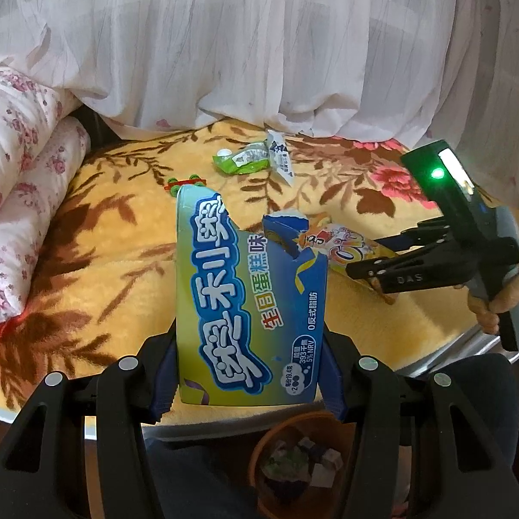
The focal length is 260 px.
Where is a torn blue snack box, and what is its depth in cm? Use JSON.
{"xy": [248, 297], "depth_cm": 8.6}
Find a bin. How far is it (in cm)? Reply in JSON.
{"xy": [291, 465], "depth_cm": 41.6}
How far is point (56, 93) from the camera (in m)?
0.33
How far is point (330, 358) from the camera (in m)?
0.08
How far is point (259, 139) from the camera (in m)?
0.63
